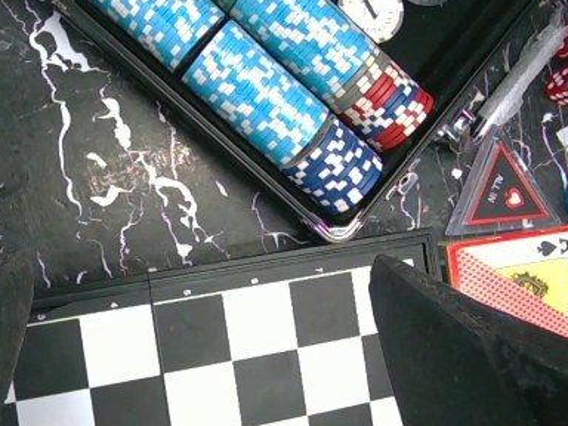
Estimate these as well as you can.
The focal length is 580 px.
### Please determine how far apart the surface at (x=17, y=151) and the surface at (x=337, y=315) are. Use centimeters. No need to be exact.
19 centimeters

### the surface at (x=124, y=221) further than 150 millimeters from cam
Yes

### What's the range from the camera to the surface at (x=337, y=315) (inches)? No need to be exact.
12 inches

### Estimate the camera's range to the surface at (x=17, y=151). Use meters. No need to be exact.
0.29 meters

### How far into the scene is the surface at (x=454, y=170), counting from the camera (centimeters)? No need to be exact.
36 centimeters

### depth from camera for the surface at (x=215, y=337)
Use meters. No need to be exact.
0.30 meters

